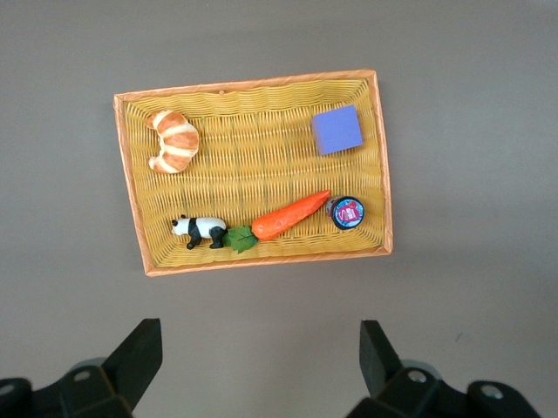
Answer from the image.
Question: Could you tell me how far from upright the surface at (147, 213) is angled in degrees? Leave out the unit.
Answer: 23

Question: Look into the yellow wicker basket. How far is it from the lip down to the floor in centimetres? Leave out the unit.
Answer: 6.2

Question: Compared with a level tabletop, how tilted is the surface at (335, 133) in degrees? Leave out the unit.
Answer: 2

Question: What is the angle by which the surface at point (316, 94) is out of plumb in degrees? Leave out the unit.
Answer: 26

